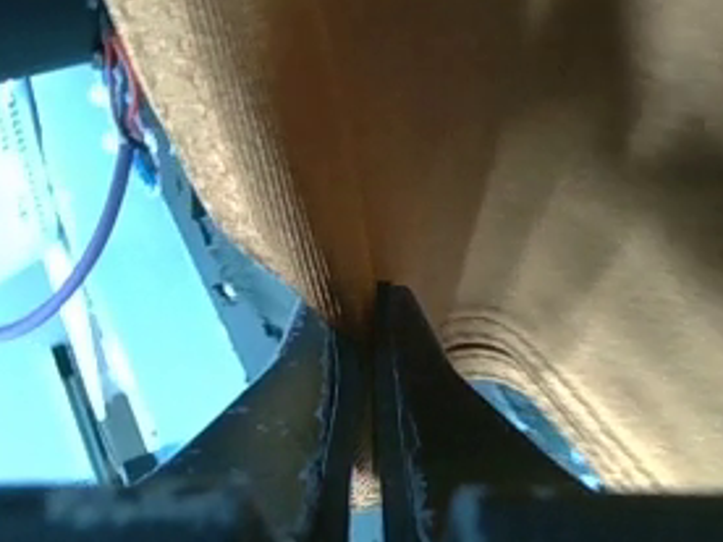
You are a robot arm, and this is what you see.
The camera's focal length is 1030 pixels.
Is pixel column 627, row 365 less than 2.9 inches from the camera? nope
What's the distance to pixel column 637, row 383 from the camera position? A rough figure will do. 6 inches
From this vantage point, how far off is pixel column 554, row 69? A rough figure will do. 5 inches
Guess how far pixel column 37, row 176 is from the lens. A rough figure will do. 36 inches
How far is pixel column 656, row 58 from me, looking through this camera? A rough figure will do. 4 inches
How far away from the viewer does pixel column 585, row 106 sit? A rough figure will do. 5 inches
